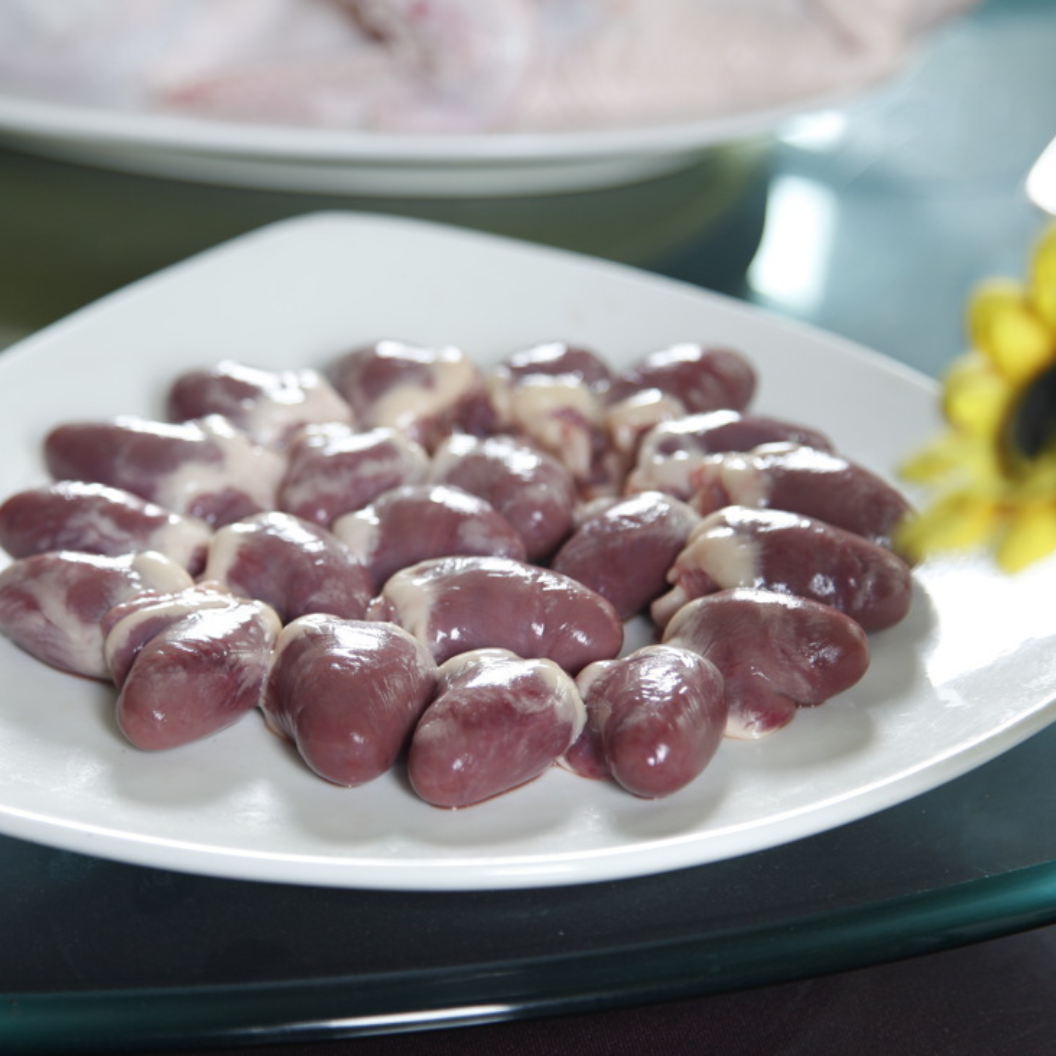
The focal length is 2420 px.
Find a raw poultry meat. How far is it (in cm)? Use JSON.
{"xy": [788, 565], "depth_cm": 45.1}
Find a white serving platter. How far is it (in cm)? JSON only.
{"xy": [237, 785], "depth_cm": 40.9}
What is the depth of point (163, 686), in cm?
41.0
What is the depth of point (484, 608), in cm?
43.8
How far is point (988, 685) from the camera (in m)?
0.436
